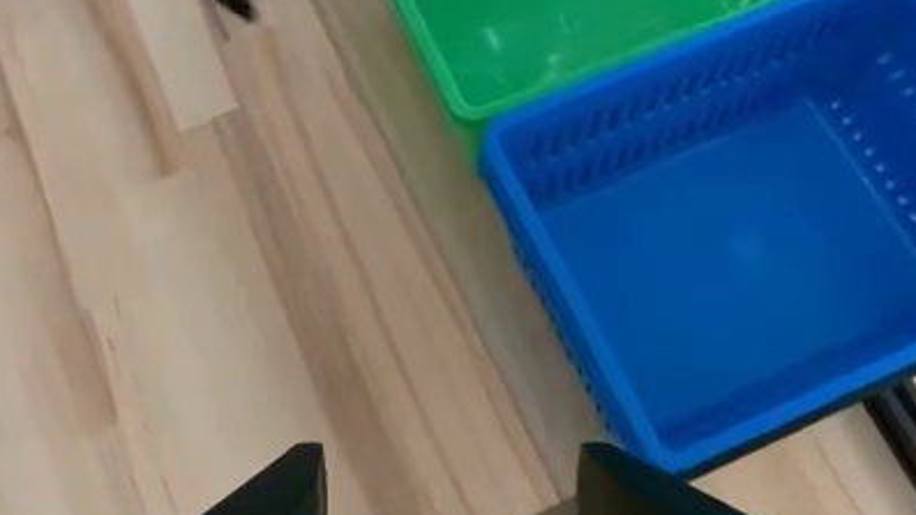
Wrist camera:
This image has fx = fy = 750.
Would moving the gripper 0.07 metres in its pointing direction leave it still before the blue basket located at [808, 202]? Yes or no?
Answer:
Yes.
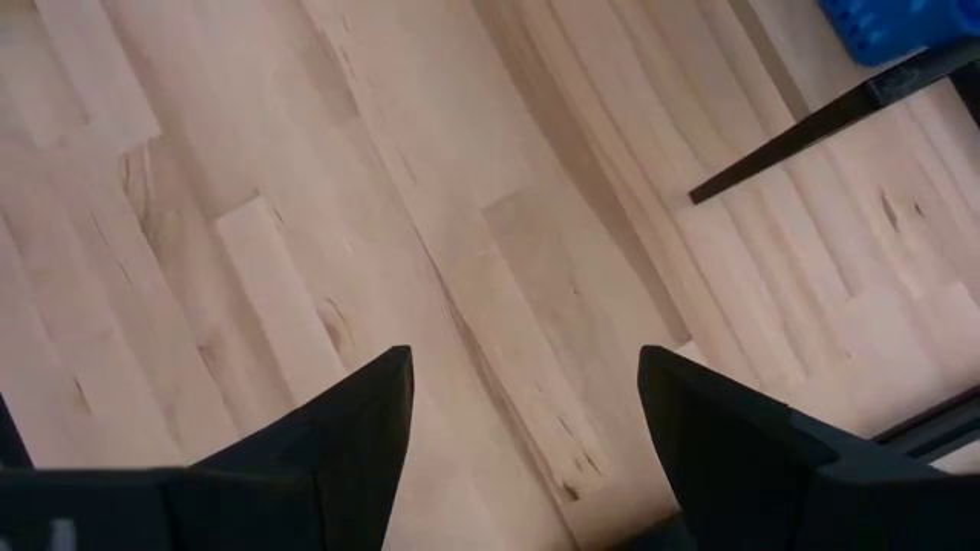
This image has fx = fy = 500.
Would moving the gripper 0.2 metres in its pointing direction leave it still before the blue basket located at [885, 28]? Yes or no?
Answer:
No.
